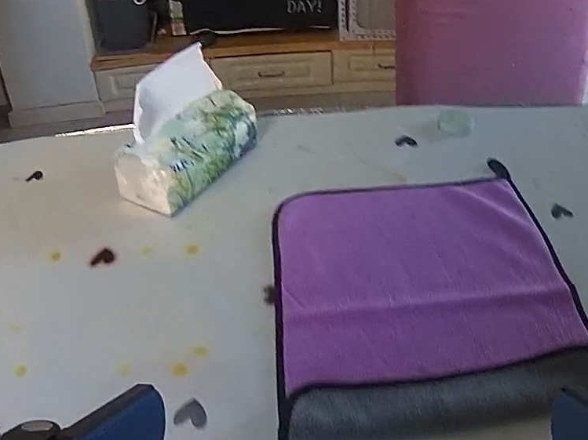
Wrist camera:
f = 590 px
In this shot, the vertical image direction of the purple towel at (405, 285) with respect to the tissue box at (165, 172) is down.
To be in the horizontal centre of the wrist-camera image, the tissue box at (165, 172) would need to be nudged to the right.
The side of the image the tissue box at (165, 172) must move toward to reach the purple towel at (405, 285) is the right.
